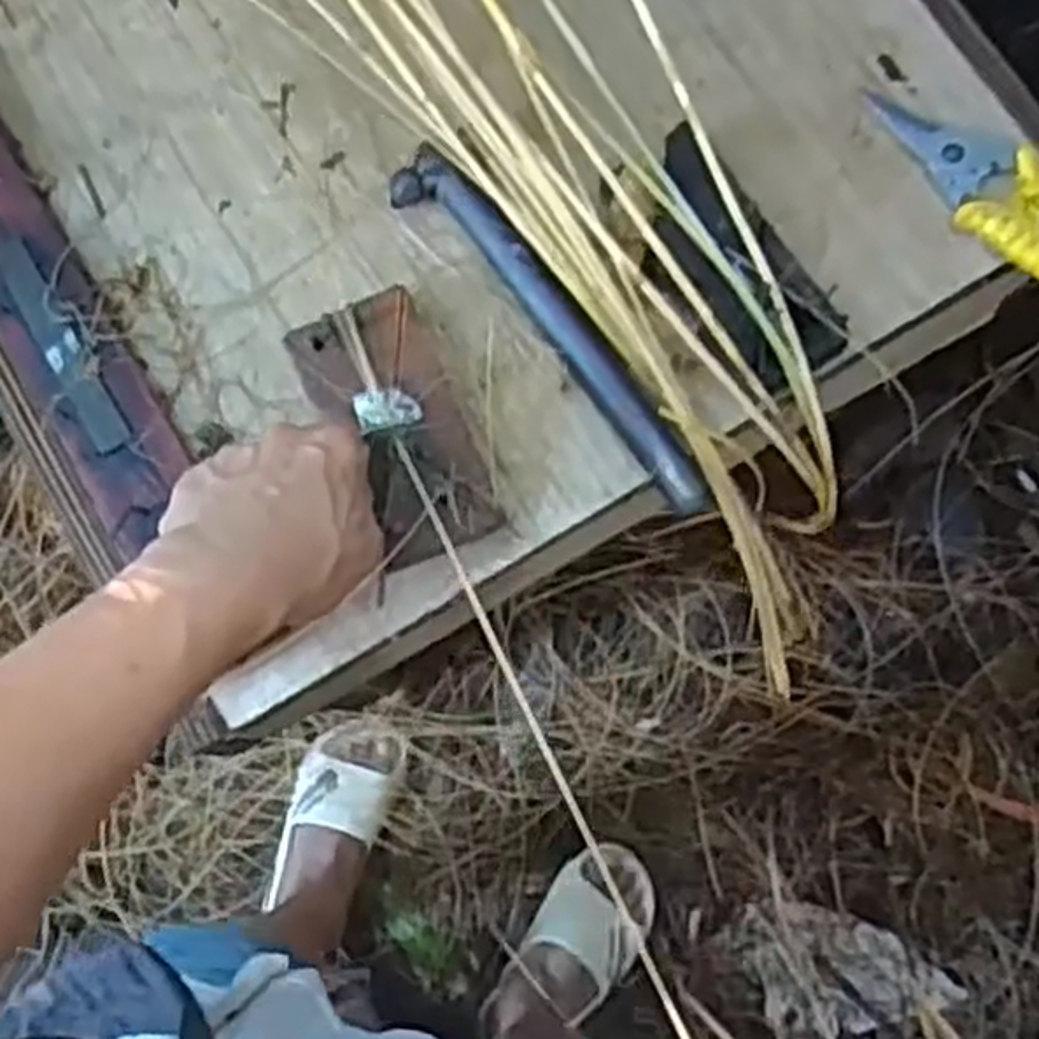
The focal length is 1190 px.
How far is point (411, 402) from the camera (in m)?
0.540
